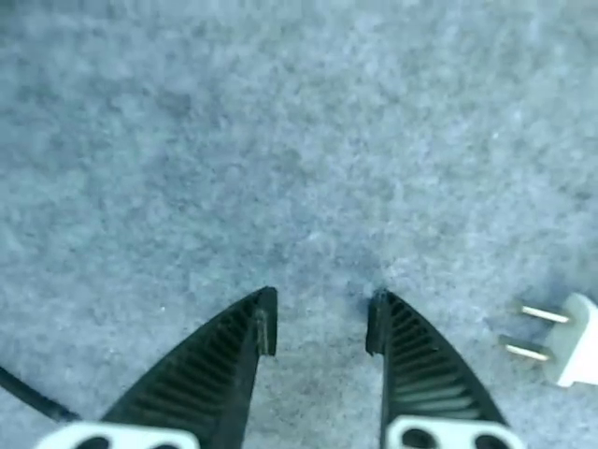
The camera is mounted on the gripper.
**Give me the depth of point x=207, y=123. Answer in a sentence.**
The camera is 100 mm from point x=207, y=123.

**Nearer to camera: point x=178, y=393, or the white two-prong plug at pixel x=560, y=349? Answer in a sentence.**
Point x=178, y=393 sits closer.

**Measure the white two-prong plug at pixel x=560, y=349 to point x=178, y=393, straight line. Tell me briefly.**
Straight line: 98 mm.

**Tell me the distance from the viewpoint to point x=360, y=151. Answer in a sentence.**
The camera is 102 mm from point x=360, y=151.

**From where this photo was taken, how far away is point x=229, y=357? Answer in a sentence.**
I'd say 94 mm.

